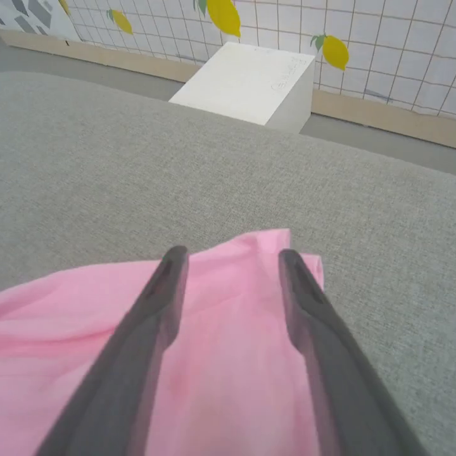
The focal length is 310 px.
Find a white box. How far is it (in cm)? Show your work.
Location: (249, 86)
Edges: (193, 75), (312, 95)
Size in pixels = √((312 - 193)² + (95 - 75)²) = 121 px
True size ≈ 24.5 cm
Depth = focal length × true size / size in pixels = 310 × 24.5 / 121 = 62.8 cm
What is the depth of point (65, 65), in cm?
103.6
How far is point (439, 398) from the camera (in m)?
0.11
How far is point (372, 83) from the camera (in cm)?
58.2
